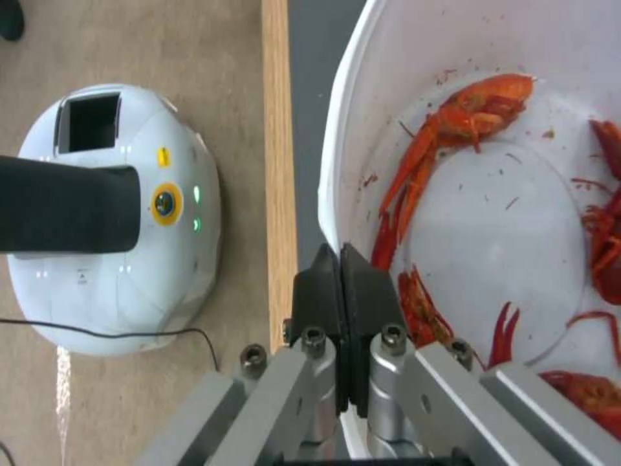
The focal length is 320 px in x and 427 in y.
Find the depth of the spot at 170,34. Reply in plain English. Maybe 114.1 cm.
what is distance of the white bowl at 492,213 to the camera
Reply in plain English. Estimated at 19.8 cm.
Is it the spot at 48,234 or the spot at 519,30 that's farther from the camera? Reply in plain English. I think the spot at 48,234.
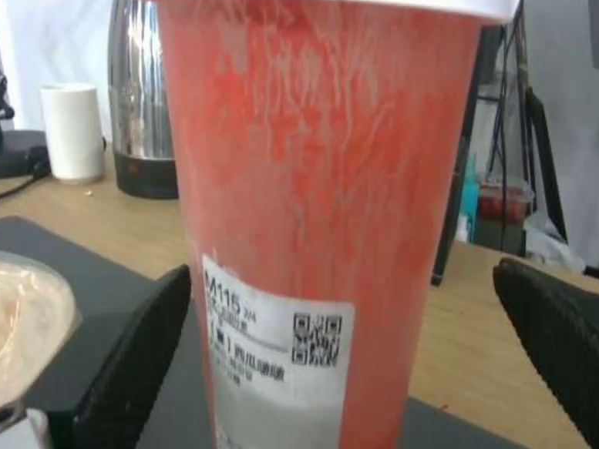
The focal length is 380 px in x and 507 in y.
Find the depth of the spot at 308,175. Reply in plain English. Maybe 6.9 cm.
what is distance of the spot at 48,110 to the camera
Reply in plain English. Estimated at 51.4 cm.
